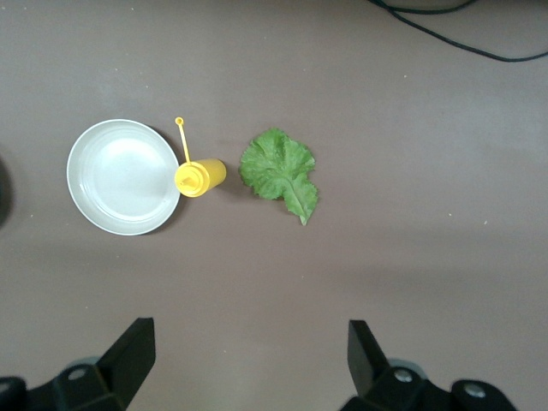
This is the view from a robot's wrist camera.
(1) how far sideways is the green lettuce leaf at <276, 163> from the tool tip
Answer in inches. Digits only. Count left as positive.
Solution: -0.6
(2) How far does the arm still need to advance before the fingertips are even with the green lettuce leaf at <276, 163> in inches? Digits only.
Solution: 16.2
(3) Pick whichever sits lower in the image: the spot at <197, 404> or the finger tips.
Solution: the spot at <197, 404>
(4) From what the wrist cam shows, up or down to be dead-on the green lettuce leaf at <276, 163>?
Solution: up
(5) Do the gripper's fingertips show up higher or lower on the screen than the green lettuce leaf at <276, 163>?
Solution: lower
